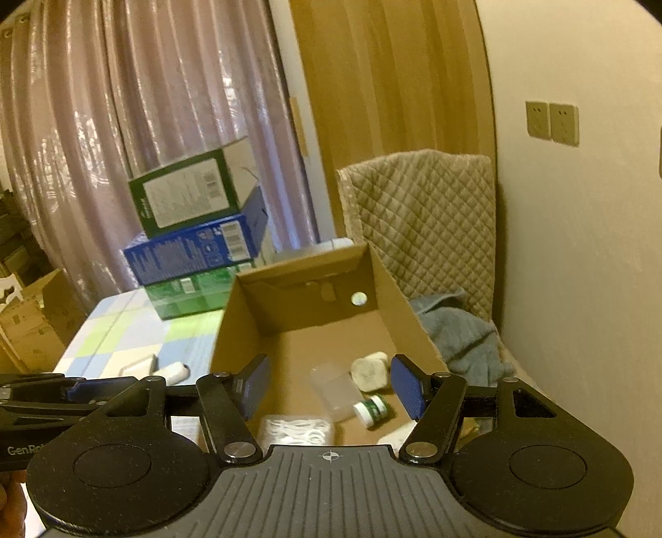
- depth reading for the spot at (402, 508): 4.1 cm
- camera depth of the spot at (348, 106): 63.7 cm
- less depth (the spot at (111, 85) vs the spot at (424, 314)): The spot at (424, 314)
